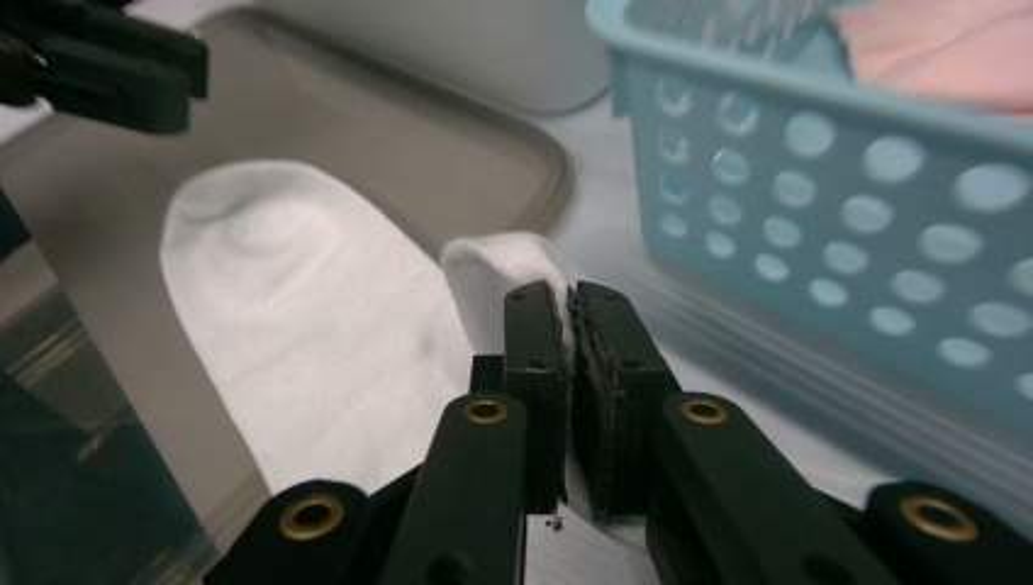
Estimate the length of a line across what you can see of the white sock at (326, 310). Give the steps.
Actual span ≈ 8.3 cm
Opposite edges: (211, 373), (427, 256)
Apparent span = √((427 - 211)² + (373 - 256)²) = 246 px
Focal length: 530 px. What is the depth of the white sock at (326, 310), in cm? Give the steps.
Distance from the camera = focal length × actual span / apparent span = 530 × 8.3 / 246 = 17.9 cm
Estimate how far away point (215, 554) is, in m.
0.150
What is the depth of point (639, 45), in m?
0.111
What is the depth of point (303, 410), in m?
0.163
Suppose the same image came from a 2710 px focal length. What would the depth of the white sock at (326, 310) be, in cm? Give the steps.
Distance from the camera = focal length × actual span / apparent span = 2710 × 8.3 / 246 = 91.4 cm
